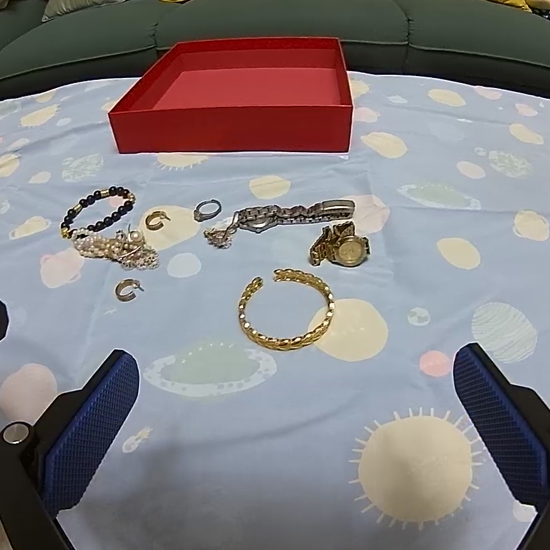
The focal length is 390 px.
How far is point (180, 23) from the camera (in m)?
0.950
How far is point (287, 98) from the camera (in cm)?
45.9
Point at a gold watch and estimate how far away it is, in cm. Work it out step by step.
Location: (339, 246)
Endpoints: (313, 244), (368, 244)
Size in the image = 368 - 313 = 55 px
Actual size ≈ 3.9 cm
Depth = focal length * actual size / size in the image = 390 * 3.9 / 55 = 27.7 cm
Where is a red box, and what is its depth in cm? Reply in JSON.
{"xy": [237, 93], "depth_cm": 47.4}
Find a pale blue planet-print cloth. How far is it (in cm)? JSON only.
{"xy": [322, 493], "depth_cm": 15.8}
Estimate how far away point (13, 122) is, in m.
0.472
